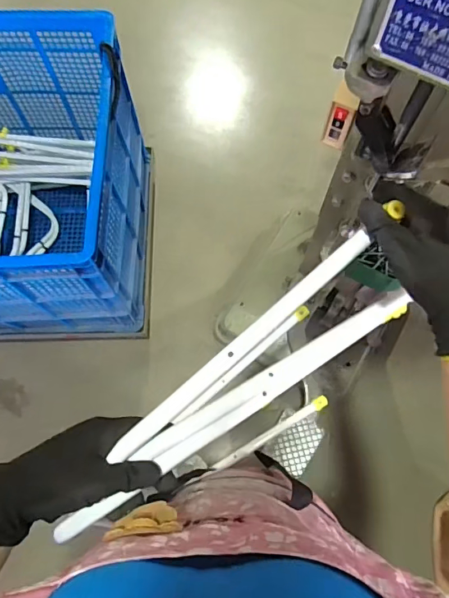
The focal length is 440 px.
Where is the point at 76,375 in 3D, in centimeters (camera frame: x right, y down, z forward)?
(-48.0, 24.6, 142.1)

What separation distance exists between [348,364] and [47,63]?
1242mm

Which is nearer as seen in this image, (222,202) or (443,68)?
(443,68)

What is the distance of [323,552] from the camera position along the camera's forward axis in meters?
0.228

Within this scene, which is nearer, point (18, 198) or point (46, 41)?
point (46, 41)

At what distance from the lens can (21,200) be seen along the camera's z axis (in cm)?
145.0

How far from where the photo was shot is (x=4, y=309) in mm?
1172

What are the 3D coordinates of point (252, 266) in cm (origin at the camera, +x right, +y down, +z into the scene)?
(10.1, -12.0, 160.2)

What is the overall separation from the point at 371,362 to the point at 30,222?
118.9 cm

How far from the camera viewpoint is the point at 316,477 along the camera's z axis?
4.423ft

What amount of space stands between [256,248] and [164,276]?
0.377 meters

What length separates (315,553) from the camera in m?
0.225

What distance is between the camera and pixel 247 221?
64.32 inches

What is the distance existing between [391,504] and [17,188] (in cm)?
153.8

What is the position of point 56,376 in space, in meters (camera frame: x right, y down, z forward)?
(-0.543, 0.249, 1.420)

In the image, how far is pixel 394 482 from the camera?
1316 millimetres

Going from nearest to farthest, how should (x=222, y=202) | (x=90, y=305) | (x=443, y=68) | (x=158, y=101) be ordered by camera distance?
(x=443, y=68), (x=90, y=305), (x=222, y=202), (x=158, y=101)

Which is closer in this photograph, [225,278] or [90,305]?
[90,305]

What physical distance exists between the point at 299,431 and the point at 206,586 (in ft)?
3.428

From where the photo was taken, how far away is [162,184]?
1825 mm

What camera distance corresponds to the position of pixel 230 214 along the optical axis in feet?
5.489

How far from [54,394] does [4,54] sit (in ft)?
3.301

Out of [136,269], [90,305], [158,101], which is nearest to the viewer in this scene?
[90,305]
